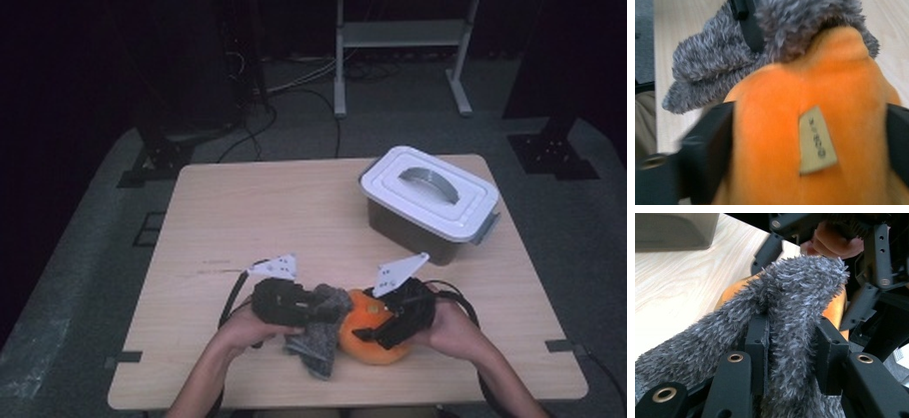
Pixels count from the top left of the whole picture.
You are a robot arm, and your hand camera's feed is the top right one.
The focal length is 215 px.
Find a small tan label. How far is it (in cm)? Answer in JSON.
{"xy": [816, 140], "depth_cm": 7.3}
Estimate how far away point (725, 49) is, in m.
0.106
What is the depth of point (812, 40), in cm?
8.9
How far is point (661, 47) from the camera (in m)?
0.236
